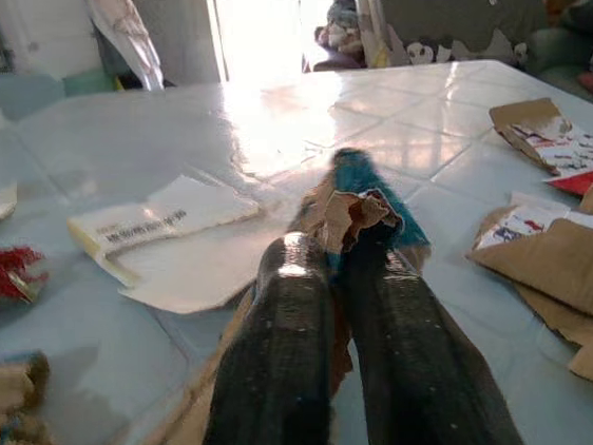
Query: Locate the crumpled brown-and-teal paper scrap with one point.
Result: (359, 198)
Query: Estimate how far from the lens point (68, 289) is. Answer in m.
Result: 0.253m
